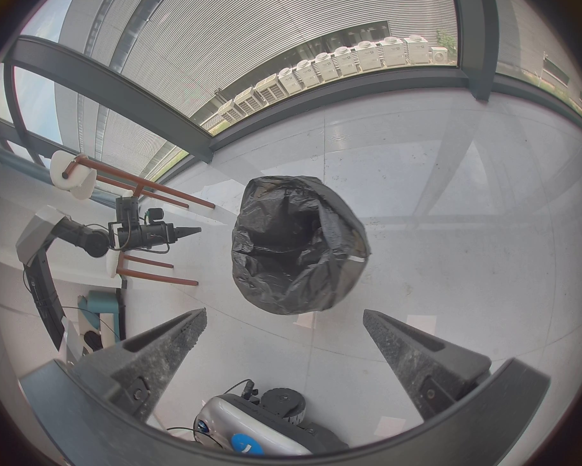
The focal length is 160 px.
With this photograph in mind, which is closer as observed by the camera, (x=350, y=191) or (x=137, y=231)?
(x=137, y=231)

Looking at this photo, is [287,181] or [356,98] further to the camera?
[356,98]

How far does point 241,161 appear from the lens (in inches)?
31.58

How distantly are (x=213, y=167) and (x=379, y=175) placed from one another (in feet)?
3.081

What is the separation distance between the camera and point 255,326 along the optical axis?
1.814ft

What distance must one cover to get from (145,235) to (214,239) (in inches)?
18.57

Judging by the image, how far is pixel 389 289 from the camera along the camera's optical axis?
38.2 cm

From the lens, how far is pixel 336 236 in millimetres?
223

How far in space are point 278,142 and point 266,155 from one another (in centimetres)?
8.2

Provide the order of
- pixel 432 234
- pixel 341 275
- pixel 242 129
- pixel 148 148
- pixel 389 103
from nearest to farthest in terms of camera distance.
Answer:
pixel 341 275 → pixel 432 234 → pixel 389 103 → pixel 242 129 → pixel 148 148

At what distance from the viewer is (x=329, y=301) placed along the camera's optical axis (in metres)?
0.239

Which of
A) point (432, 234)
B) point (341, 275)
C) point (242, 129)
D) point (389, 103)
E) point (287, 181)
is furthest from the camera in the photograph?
point (242, 129)

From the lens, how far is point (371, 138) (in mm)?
480

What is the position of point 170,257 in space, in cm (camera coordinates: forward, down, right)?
(100.8, 17.6, -85.5)

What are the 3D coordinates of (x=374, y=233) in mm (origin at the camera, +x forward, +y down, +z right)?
(432, 0, 234)

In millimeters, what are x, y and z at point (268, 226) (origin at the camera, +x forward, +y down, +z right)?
(311, -12, -43)

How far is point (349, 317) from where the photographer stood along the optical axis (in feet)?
1.370

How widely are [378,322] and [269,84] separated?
89.5cm

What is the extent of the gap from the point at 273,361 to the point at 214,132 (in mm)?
1263

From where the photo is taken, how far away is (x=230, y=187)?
794 millimetres

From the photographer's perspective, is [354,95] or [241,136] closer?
[354,95]

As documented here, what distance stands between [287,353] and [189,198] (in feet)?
2.571

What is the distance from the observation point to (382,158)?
1.488 feet
